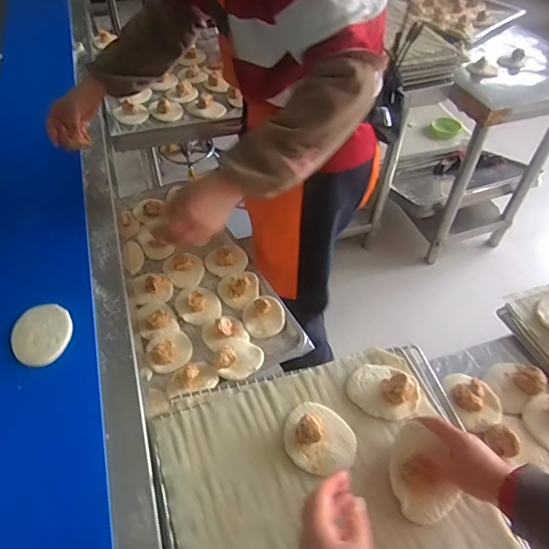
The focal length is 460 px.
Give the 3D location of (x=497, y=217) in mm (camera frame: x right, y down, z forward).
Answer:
(933, -241, 1928)

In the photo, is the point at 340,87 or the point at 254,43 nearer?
the point at 340,87

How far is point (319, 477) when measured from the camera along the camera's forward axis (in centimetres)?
59.4

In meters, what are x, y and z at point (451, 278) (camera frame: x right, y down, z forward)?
(0.754, 0.019, 1.960)

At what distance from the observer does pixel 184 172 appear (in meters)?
2.222

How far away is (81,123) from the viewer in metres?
0.915

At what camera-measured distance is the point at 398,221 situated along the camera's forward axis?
1.920m

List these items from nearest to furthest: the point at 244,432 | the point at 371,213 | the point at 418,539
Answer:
the point at 418,539 → the point at 244,432 → the point at 371,213

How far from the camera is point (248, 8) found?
0.731 m

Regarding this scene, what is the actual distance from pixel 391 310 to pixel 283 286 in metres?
0.948

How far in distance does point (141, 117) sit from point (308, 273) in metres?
0.607

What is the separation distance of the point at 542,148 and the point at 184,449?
1.664 metres

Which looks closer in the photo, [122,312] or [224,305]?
[122,312]

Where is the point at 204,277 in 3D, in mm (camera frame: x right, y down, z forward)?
(-154, 6, 1021)

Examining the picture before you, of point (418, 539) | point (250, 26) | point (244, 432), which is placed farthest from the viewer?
point (250, 26)

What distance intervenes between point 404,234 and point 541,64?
796mm

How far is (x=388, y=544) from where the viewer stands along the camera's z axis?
0.544m

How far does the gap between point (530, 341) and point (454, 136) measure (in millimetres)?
1729

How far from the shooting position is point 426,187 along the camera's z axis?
2.156 m

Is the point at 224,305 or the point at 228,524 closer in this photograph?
the point at 228,524

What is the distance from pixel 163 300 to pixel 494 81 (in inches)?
49.36

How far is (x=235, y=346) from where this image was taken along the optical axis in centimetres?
91.6

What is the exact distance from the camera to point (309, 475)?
0.597m
